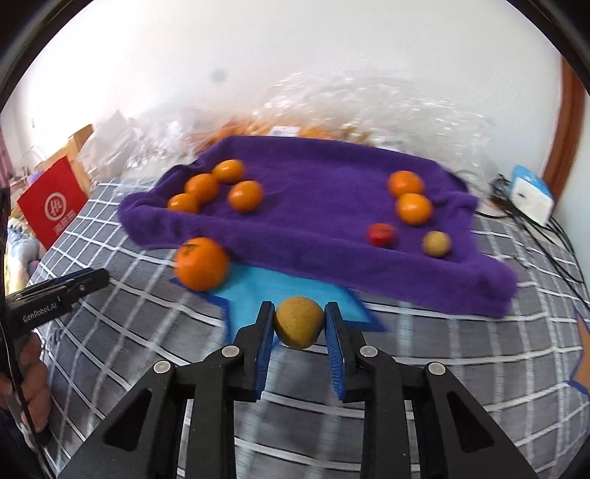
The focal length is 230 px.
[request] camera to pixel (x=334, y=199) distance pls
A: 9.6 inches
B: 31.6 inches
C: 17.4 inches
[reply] A: 9.6 inches
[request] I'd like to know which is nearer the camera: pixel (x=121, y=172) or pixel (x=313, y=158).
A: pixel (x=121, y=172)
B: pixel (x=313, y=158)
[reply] B: pixel (x=313, y=158)
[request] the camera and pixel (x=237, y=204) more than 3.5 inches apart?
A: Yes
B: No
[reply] A: Yes
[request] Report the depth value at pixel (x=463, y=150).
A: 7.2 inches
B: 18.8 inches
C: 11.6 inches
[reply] C: 11.6 inches
